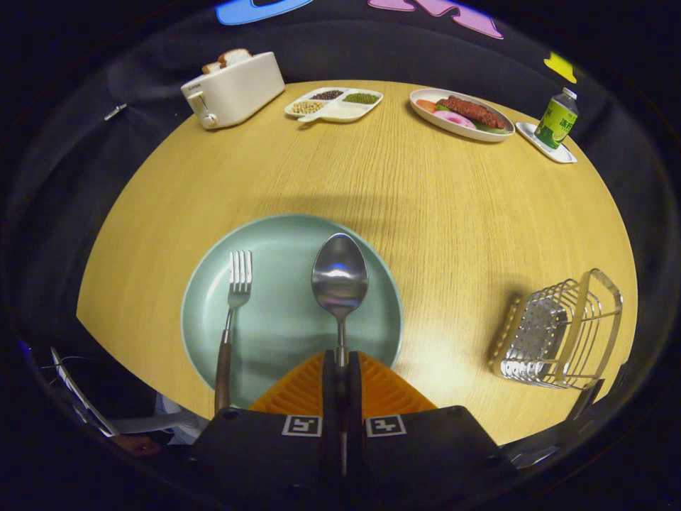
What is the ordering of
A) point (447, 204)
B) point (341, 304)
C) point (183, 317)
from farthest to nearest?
1. point (447, 204)
2. point (183, 317)
3. point (341, 304)

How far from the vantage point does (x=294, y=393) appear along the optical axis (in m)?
0.089

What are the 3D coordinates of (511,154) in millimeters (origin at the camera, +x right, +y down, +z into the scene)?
(287, -201, 276)

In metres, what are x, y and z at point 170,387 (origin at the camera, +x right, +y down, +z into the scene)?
(-0.216, 0.186, 0.183)

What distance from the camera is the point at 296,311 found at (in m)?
0.204

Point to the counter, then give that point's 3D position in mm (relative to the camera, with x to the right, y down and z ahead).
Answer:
(452, 213), at (126, -56, 236)

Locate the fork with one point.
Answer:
(239, 289)

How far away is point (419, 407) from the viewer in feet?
0.242

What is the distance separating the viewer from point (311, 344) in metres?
0.189

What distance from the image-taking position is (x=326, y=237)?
0.722 feet

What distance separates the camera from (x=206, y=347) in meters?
0.189

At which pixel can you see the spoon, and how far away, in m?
[340,280], 0.166 m

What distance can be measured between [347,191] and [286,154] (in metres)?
0.134

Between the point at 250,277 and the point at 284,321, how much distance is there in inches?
2.41

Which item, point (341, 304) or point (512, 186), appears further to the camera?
point (512, 186)

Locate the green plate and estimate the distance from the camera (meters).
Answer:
(282, 234), 0.229 meters

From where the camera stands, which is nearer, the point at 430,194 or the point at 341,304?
the point at 341,304

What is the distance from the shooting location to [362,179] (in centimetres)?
26.8

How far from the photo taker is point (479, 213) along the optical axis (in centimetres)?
23.3

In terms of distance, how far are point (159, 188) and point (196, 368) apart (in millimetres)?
386

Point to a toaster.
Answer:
[233, 89]

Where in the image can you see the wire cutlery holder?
(559, 333)

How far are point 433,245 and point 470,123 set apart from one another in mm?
298
